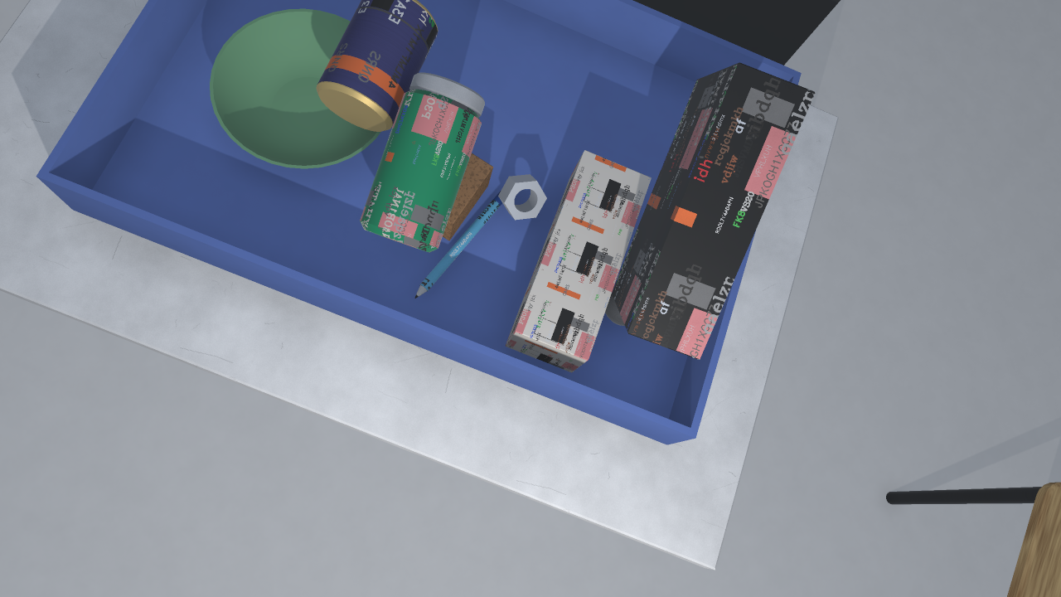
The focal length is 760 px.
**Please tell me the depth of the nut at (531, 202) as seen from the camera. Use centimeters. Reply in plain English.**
Depth: 76.0 cm.

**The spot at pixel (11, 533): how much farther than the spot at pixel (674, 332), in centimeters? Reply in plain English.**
The gap is 84.3 cm.

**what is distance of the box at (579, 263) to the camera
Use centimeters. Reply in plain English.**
It's 69.8 cm away.

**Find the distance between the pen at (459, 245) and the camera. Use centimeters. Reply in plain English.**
It's about 74.2 cm away.

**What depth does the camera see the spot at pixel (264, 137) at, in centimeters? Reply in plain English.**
Approximately 73.8 cm.

